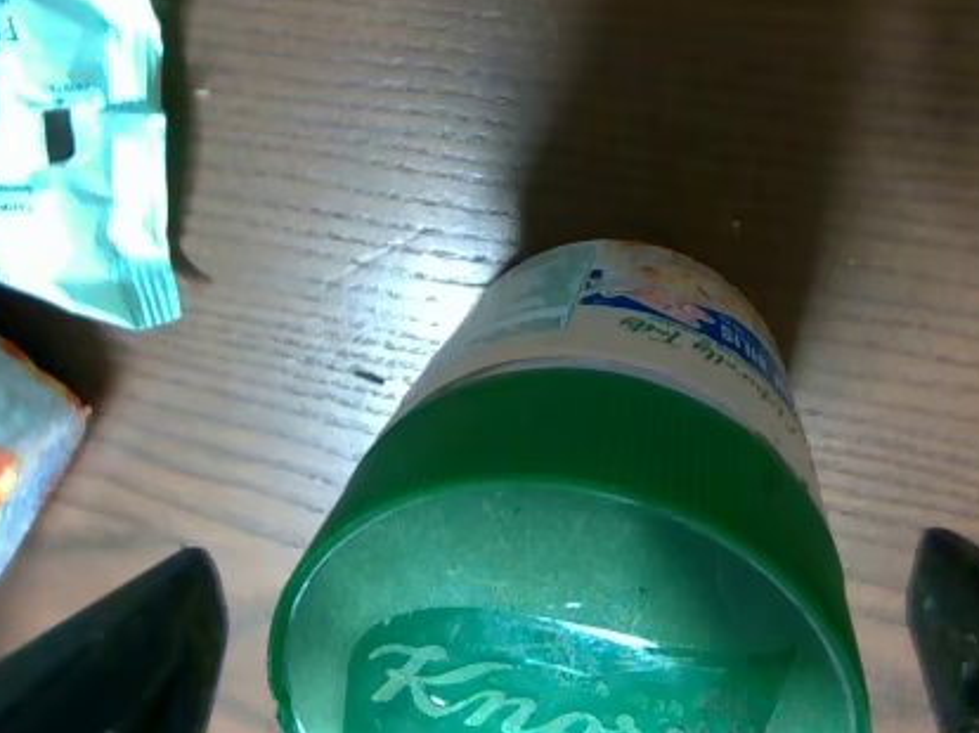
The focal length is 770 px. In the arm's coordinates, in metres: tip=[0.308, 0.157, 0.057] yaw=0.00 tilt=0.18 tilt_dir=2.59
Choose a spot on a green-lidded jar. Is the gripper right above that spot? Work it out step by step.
Green-lidded jar: pixel (566, 592)
Going straight down, the gripper lands at: (549, 609)
Offset right in the image: about 0.004 m
Offset up in the image: about 0.015 m
Image right, in the arm's axes = (cos(yaw), sin(yaw)) = (cos(0.00), sin(0.00)) = (1.000, 0.000)
Image up, in the arm's axes = (-sin(yaw), cos(yaw)) = (0.000, 1.000)
Move = offset right * image right + offset up * image up = 0.004 * (1.000, 0.000) + 0.015 * (0.000, 1.000) = (0.004, 0.015) m
Target = tip + move = (0.308, 0.157) + (0.004, 0.015) = (0.312, 0.172) m
Distance to move = sqrt(0.004^2 + 0.015^2) = 0.016 m
Lined up (within 0.02 m)? 0.016 < 0.02, so yes
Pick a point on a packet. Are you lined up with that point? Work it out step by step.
Packet: pixel (50, 197)
Going straight down, the gripper lands at: (549, 609)
Offset right in the image: about -0.102 m
Offset up in the image: about 0.041 m
Image right, in the arm's axes = (cos(yaw), sin(yaw)) = (cos(0.00), sin(0.00)) = (1.000, 0.000)
Image up, in the arm's axes = (-sin(yaw), cos(yaw)) = (0.000, 1.000)
Move = offset right * image right + offset up * image up = -0.102 * (1.000, 0.000) + 0.041 * (0.000, 1.000) = (-0.102, 0.041) m
Target = tip + move = (0.308, 0.157) + (-0.102, 0.041) = (0.206, 0.198) m
Distance to move = sqrt((-0.102)^2 + 0.041^2) = 0.110 m
Lined up (within 0.02 m)? 0.110 >= 0.02, so no
